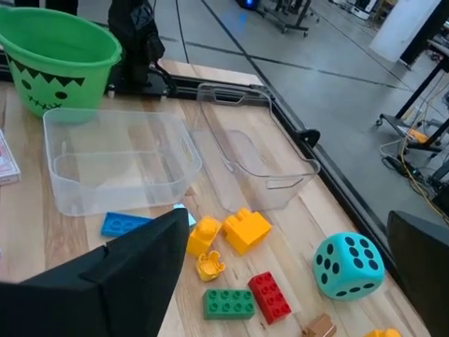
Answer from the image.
<question>What would you say the width of the cyan die is? No need to be exact.</question>
<answer>approx. 11 centimetres</answer>
<question>How far is the yellow brick at pixel (208, 227) from the cyan die at pixel (349, 271)? No need to be exact.</question>
<answer>approx. 22 centimetres</answer>
<question>Let's figure out how wide the orange brick at pixel (247, 227) is. No need to be exact.</question>
<answer>approx. 7 centimetres</answer>
